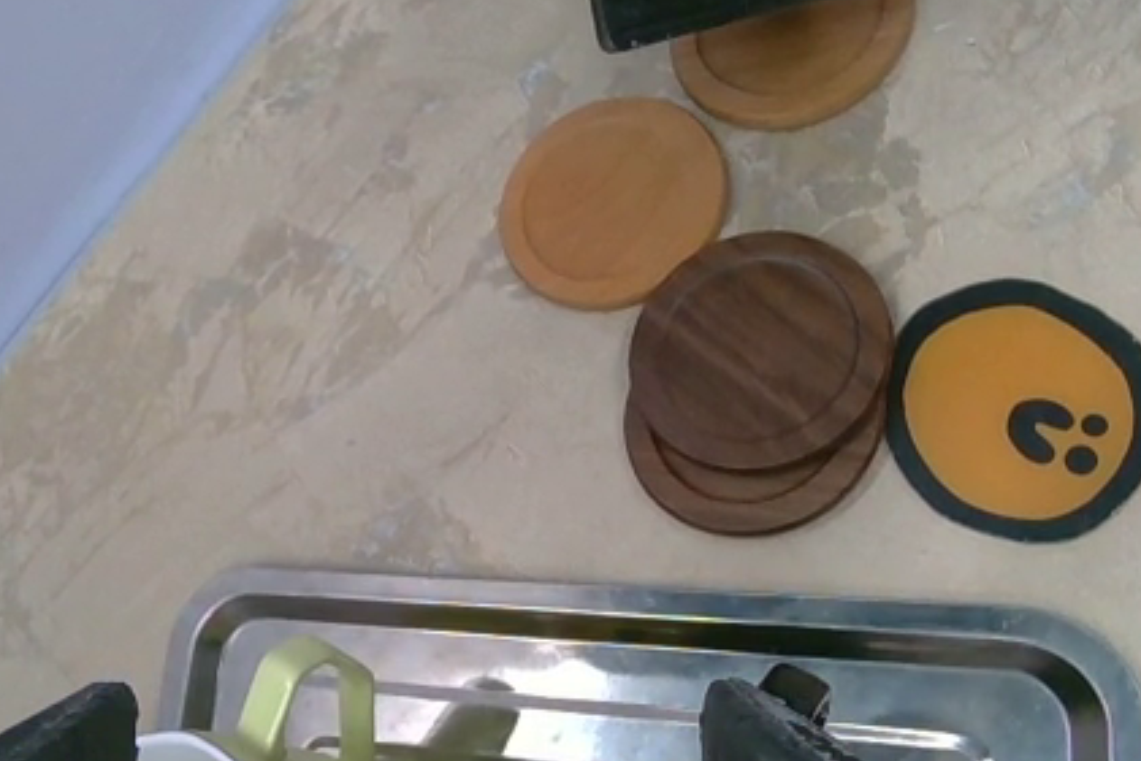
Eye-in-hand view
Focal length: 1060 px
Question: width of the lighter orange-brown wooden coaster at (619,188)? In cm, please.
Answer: Approx. 8.9cm.

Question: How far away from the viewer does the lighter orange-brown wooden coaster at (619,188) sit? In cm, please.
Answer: Approx. 41.2cm.

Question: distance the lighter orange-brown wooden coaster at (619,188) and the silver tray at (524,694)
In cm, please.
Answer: Approx. 20.0cm.

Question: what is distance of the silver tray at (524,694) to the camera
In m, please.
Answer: Approx. 0.387m.

